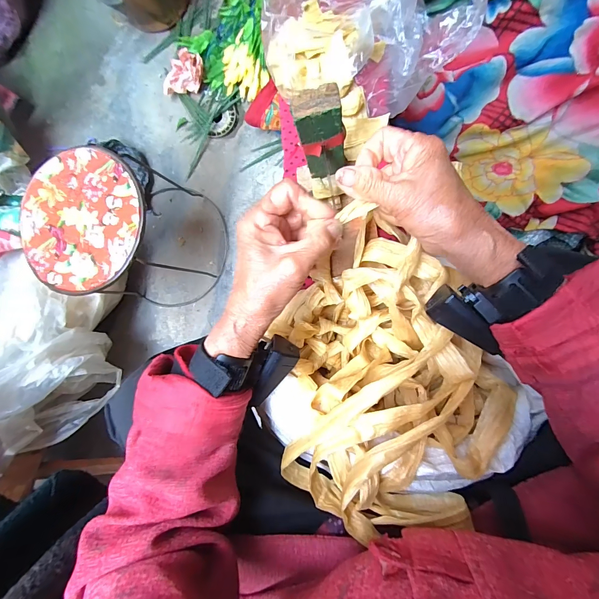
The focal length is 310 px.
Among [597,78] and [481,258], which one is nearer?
[481,258]

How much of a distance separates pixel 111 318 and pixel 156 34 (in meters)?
0.836

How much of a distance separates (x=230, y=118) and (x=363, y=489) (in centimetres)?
92.5

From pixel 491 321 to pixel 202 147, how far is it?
883mm

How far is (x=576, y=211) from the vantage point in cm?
48.6

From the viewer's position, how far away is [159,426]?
0.834 feet

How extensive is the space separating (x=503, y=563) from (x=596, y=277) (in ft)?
0.656

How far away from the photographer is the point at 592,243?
0.518m

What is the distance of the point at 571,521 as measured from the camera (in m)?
0.281

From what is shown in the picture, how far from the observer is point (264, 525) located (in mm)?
322

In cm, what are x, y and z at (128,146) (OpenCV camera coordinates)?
(-48.6, -43.4, 88.7)

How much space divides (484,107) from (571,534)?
0.561 m

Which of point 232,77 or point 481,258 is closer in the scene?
point 481,258

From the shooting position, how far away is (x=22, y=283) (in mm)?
690

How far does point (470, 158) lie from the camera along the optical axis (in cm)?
52.2

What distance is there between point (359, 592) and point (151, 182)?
3.219ft

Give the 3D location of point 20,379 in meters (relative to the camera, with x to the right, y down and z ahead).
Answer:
(-0.565, 0.162, 0.632)

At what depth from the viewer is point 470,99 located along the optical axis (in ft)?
1.575

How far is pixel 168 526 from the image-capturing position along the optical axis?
242 millimetres

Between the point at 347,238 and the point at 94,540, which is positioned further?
the point at 347,238

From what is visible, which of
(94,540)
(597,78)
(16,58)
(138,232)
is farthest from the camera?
(16,58)

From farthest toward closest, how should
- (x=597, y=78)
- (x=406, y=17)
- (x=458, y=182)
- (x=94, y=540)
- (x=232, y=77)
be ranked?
(x=232, y=77) > (x=597, y=78) > (x=406, y=17) > (x=94, y=540) > (x=458, y=182)

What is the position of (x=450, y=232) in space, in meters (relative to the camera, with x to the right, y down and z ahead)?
(0.106, -0.047, 0.220)
